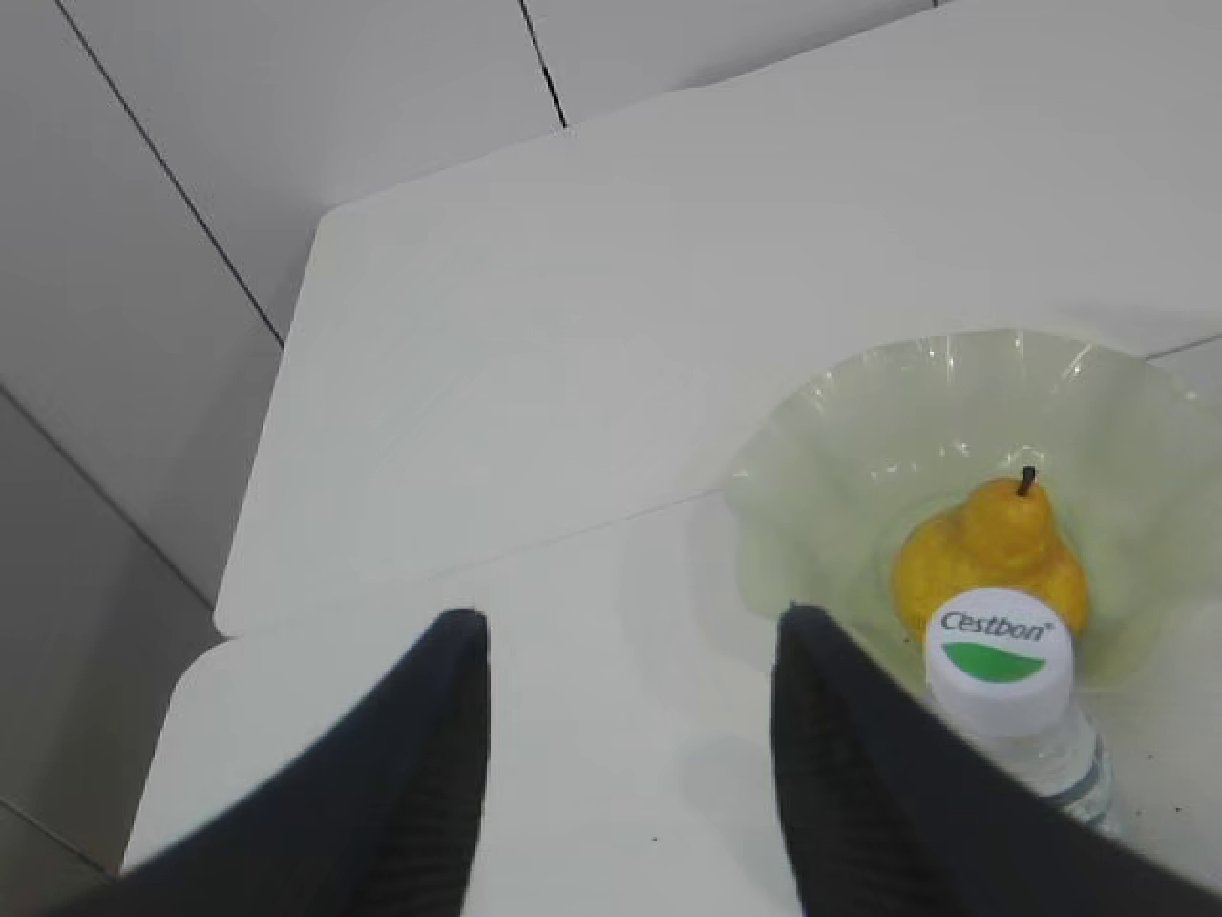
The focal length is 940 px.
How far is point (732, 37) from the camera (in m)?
0.970
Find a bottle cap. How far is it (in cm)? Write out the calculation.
Location: (999, 648)
Edge pixels: (998, 589), (998, 736)
Size in the image = 736 - 589 = 147 px
Actual size ≈ 3.3 cm
Distance from the camera = focal length · actual size / size in the image = 940 · 3.3 / 147 = 21.1 cm
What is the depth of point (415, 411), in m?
0.681
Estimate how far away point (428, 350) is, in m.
0.741
